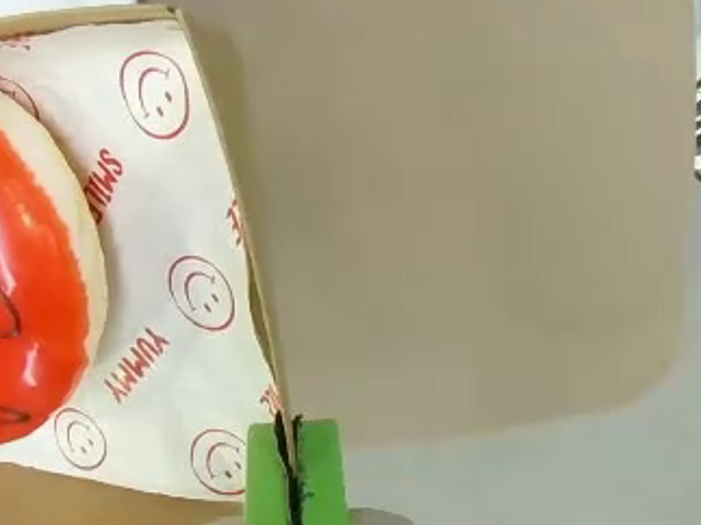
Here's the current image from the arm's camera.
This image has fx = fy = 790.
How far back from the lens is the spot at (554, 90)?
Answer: approximately 36.2 cm
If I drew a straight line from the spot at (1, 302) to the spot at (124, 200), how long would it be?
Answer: approximately 3.4 cm
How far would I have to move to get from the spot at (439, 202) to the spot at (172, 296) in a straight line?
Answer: approximately 23.5 cm
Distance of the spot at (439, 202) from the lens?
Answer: approximately 38.7 cm
